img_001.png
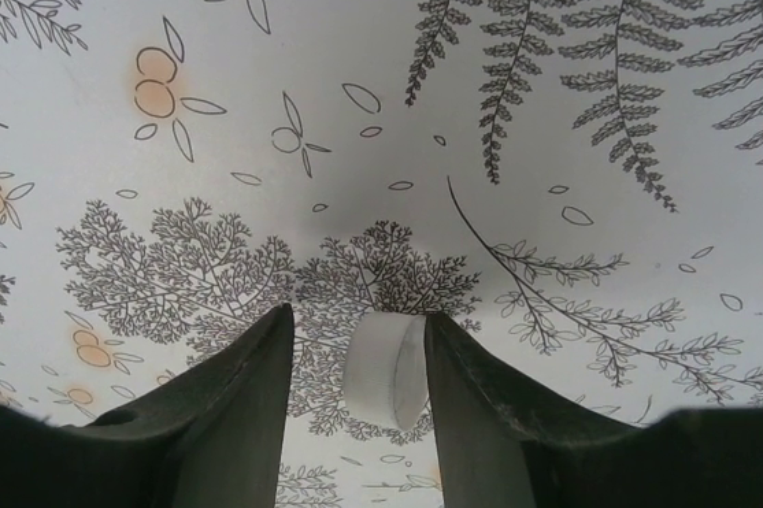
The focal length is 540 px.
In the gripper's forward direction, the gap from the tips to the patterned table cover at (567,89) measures 1.9 centimeters.
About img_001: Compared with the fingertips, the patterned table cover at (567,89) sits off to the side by 4.5 centimeters right.
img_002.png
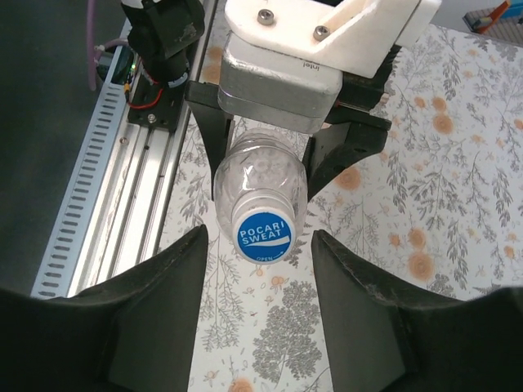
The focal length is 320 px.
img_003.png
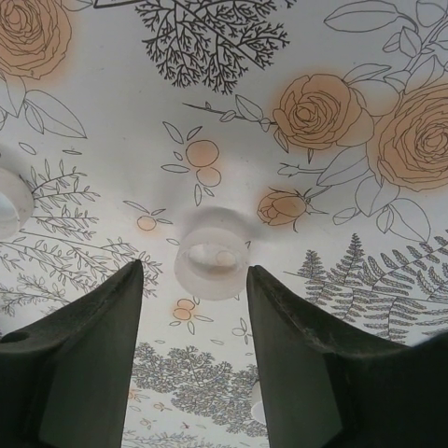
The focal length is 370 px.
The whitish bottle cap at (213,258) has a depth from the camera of 16.8 centimeters.
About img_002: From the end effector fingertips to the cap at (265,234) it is 0.8 centimeters.
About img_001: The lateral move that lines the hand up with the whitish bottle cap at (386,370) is 0.8 centimeters right.
